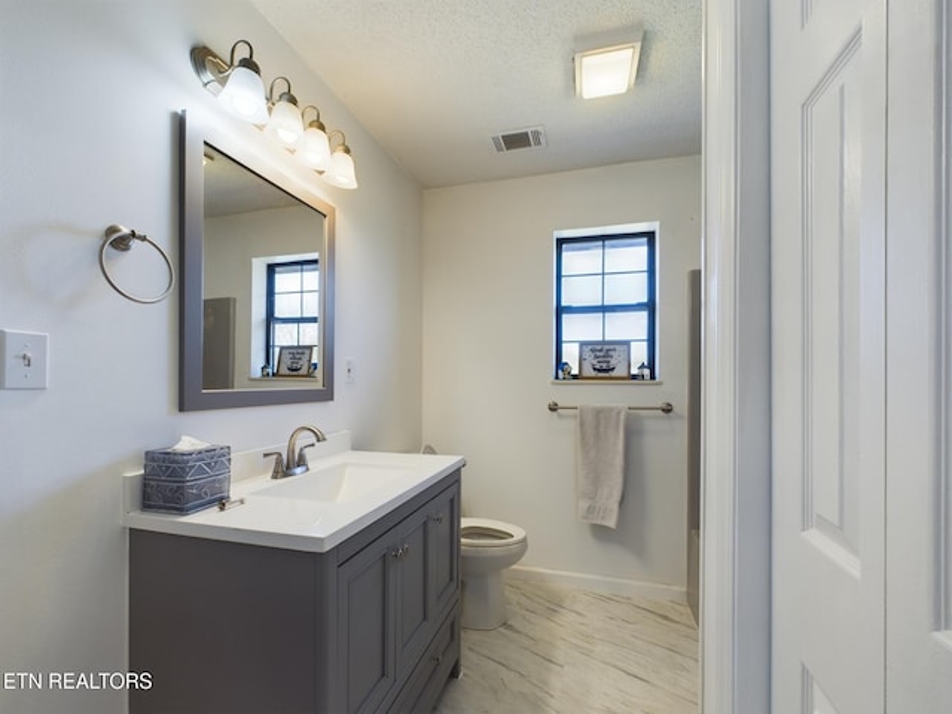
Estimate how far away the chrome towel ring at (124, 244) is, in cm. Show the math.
Opposite edges: (136, 229), (136, 303)
Actual size ≈ 17.5 cm
Size in pixels = 303 - 229 = 74 px
Focal length ≈ 450 px
Distance from the camera = focal length * actual size / size in pixels = 450 * 17.5 / 74 = 106.4 cm
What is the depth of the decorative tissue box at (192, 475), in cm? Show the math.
Opposite edges: (142, 479), (230, 479)
Actual size ≈ 21.2 cm
Size in pixels = 230 - 142 = 88 px
Distance from the camera = focal length * actual size / size in pixels = 450 * 21.2 / 88 = 108.4 cm
